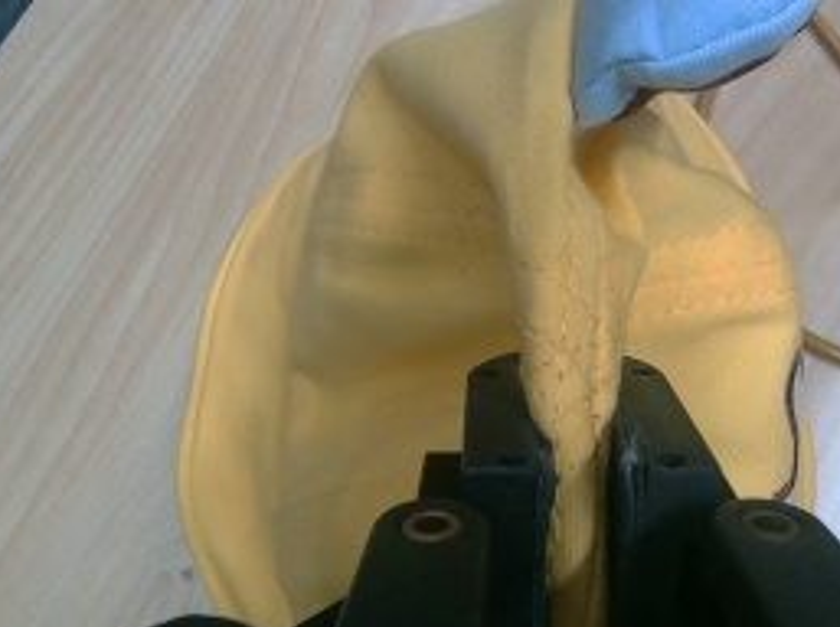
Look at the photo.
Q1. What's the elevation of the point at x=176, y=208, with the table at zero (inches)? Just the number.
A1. 0.0

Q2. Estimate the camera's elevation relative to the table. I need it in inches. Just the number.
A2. 10.1

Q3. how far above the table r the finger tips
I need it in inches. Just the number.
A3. 5.6

